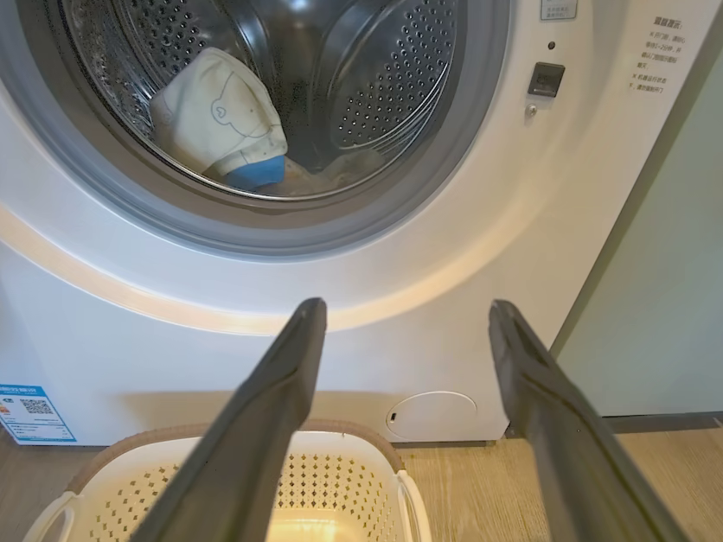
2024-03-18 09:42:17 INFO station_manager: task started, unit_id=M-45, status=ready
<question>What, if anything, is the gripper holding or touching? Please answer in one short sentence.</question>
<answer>The gripper is not holding or touching anything.</answer>
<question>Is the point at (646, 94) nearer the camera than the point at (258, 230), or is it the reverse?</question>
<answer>point at (646, 94)</answer>
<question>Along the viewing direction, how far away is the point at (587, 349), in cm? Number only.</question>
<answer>46.2</answer>
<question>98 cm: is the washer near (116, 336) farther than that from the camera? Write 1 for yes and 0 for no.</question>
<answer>0</answer>
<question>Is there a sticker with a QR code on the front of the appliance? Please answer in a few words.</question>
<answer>Yes, there is.</answer>
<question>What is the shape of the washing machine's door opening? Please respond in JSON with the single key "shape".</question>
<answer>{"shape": "round"}</answer>
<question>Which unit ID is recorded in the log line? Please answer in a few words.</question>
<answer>M-45</answer>
